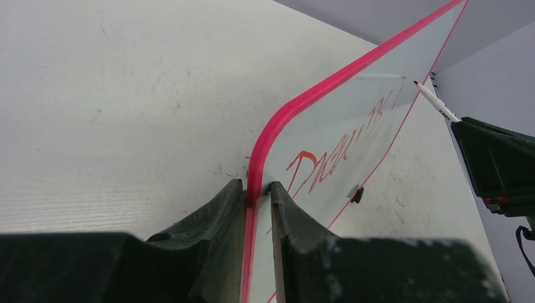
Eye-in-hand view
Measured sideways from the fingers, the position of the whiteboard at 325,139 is 4.5cm right.
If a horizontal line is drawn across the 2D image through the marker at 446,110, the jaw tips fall below it.
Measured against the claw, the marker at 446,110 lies right.
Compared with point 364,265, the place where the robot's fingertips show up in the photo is higher.
